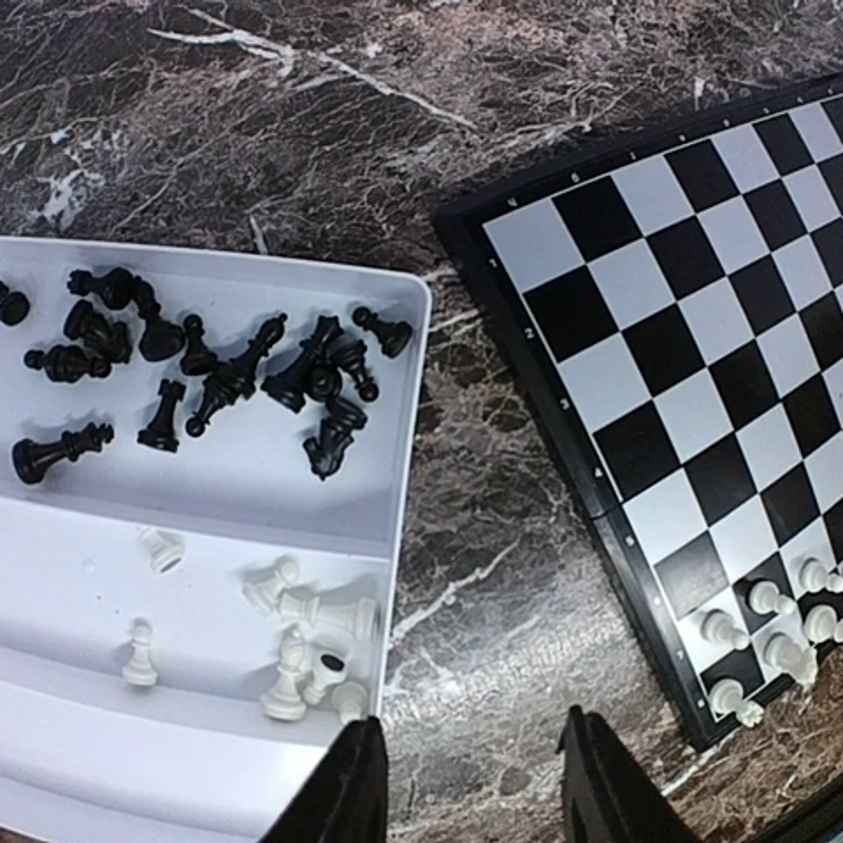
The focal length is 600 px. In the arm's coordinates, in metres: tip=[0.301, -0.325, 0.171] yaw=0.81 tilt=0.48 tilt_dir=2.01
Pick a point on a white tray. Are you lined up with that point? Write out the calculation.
White tray: at (37, 742)
Going straight down, the gripper lands at: (401, 565)
Error right in the image ≈ -0.184 m
Error up in the image ≈ -0.094 m
Image right, in the arm's axes = (cos(yaw), sin(yaw)) = (cos(0.81), sin(0.81)) = (0.689, 0.724)
Image up, in the arm's axes = (-sin(yaw), cos(yaw)) = (-0.724, 0.689)
Move = error right × image right + error up × image up = -0.184 × (0.689, 0.724) + (-0.094) × (-0.724, 0.689) = (-0.059, -0.198) m
Goal = tip + move = (0.301, -0.325) + (-0.059, -0.198) = (0.242, -0.523) m
Length of the move = √((-0.059)² + (-0.198)²) = 0.207 m
Lined up (within 0.02 m)? 0.207 ≥ 0.02, so no
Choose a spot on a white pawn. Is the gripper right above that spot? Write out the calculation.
White pawn: at (137, 671)
Going straight down, the gripper lands at: (401, 565)
Error right in the image ≈ -0.115 m
Error up in the image ≈ -0.045 m
Image right, in the arm's axes = (cos(yaw), sin(yaw)) = (cos(0.81), sin(0.81)) = (0.689, 0.724)
Image up, in the arm's axes = (-sin(yaw), cos(yaw)) = (-0.724, 0.689)
Move = error right × image right + error up × image up = -0.115 × (0.689, 0.724) + (-0.045) × (-0.724, 0.689) = (-0.047, -0.114) m
Goal = tip + move = (0.301, -0.325) + (-0.047, -0.114) = (0.254, -0.439) m
Length of the move = √((-0.047)² + (-0.114)²) = 0.123 m
Lined up (within 0.02 m)? 0.123 ≥ 0.02, so no
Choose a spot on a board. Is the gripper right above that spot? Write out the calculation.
Board: at (712, 294)
Going straight down, the gripper lands at: (401, 565)
Error right in the image ≈ 0.138 m
Error up in the image ≈ 0.115 m
Image right, in the arm's axes = (cos(yaw), sin(yaw)) = (cos(0.81), sin(0.81)) = (0.689, 0.724)
Image up, in the arm's axes = (-sin(yaw), cos(yaw)) = (-0.724, 0.689)
Move = error right × image right + error up × image up = 0.138 × (0.689, 0.724) + 0.115 × (-0.724, 0.689) = (0.012, 0.179) m
Goal = tip + move = (0.301, -0.325) + (0.012, 0.179) = (0.313, -0.146) m
Length of the move = √(0.012² + 0.179²) = 0.179 m
Lined up (within 0.02 m)? 0.179 ≥ 0.02, so no
